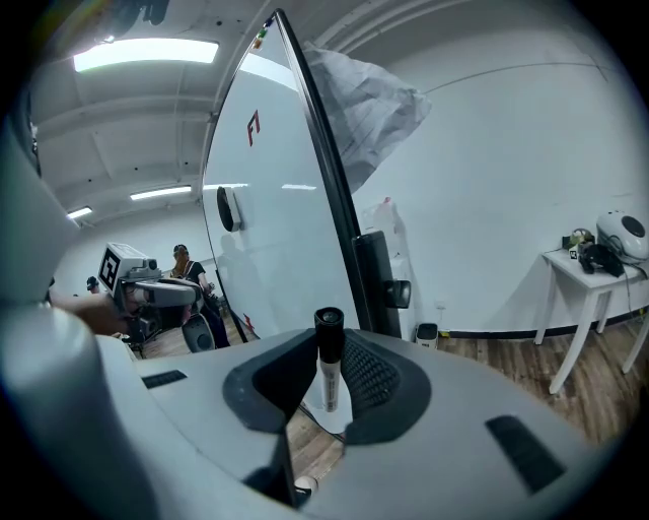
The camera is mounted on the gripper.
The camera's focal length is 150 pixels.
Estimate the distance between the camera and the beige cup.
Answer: not in frame
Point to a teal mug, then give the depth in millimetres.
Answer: teal mug not visible
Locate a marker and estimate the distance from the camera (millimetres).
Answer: 328,355, 100 millimeters
